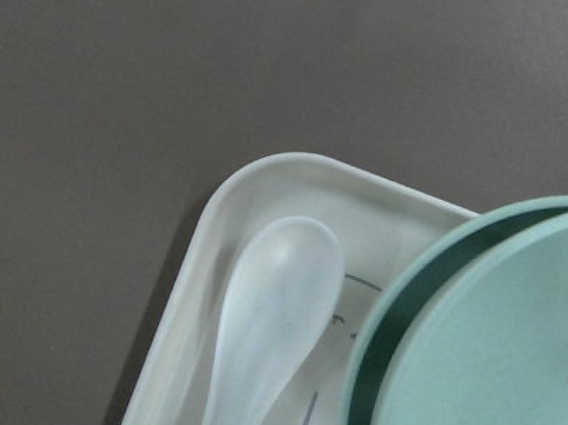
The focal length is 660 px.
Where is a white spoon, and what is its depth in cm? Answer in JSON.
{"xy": [285, 284], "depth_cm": 21.8}
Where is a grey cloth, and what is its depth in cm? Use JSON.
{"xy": [491, 3], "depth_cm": 24.9}
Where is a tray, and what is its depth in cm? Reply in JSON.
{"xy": [385, 223], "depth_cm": 23.5}
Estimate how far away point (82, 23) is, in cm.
23.1
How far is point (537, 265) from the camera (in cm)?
18.1
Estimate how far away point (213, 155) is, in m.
0.234
